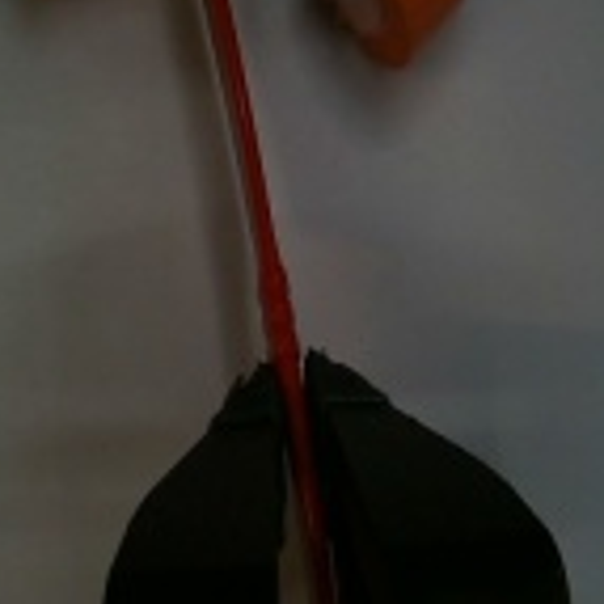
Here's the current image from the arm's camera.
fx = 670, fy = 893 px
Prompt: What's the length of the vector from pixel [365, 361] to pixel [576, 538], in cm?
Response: That's roughly 6.3 centimeters.

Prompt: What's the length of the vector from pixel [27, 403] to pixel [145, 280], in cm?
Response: That's roughly 4.4 centimeters.

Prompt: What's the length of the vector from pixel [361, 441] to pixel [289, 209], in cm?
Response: That's roughly 9.4 centimeters.

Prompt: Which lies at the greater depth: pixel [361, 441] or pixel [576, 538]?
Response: It would be pixel [576, 538].

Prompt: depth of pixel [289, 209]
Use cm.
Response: Pixel [289, 209] sits about 18.6 centimeters away.

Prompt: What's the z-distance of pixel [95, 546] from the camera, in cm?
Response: 18.3 centimeters.

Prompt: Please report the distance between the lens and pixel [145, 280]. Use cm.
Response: Depth: 18.7 centimeters.

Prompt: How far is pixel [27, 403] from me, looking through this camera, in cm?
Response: It's about 18.7 centimeters away.

